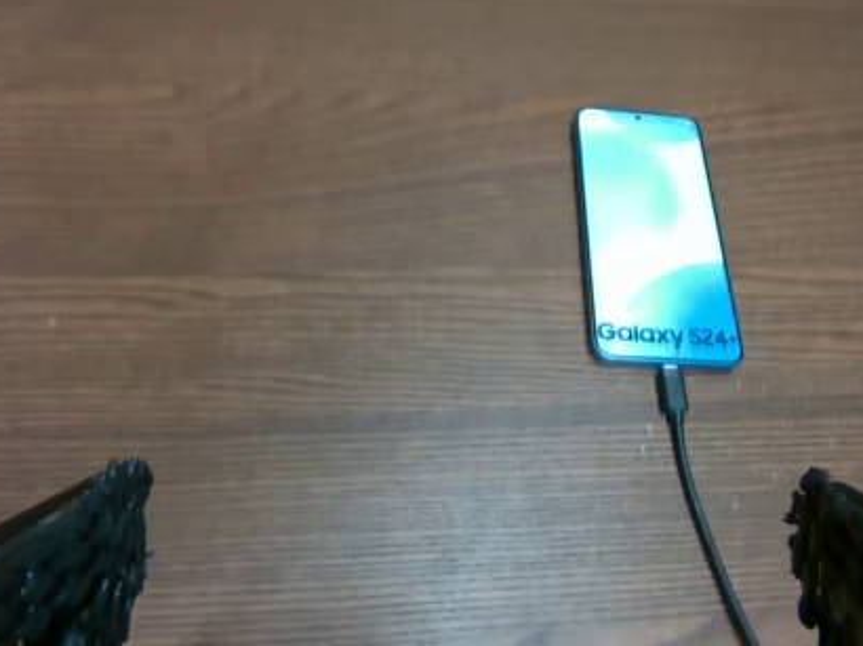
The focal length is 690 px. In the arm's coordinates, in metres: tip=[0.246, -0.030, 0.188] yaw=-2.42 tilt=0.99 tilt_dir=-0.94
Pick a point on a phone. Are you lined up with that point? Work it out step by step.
Phone: at (655, 266)
Spot straight below the gripper: (402, 612)
Error right in the image ≈ 0.119 m
Error up in the image ≈ 0.161 m
Image right, in the arm's axes = (cos(yaw), sin(yaw)) = (cos(-2.42), sin(-2.42)) = (-0.751, -0.661)
Image up, in the arm's axes = (-sin(yaw), cos(yaw)) = (0.661, -0.751)
Move = error right × image right + error up × image up = 0.119 × (-0.751, -0.661) + 0.161 × (0.661, -0.751) = (0.017, -0.200) m
Target = tip + move = (0.246, -0.030) + (0.017, -0.200) = (0.263, -0.230) m
Distance to move = √(0.017² + (-0.200)²) = 0.201 m
Lined up (within 0.02 m)? 0.201 ≥ 0.02, so no
